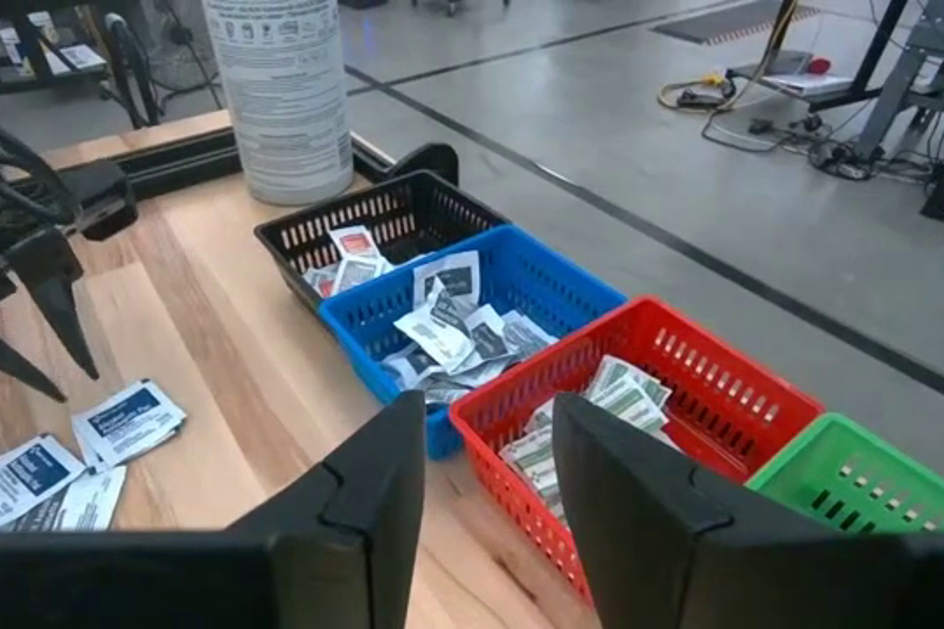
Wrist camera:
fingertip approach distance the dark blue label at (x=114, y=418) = 20.4cm
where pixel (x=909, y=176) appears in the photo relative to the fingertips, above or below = Above
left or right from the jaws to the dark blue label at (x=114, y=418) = Left
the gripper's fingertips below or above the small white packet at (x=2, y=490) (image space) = Above
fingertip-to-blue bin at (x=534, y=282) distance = 29.1cm
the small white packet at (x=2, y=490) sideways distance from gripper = 24.6cm left
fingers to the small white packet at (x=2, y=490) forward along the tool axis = 15.6cm
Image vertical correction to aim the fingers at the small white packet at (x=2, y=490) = Down
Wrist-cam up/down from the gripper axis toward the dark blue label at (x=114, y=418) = Down
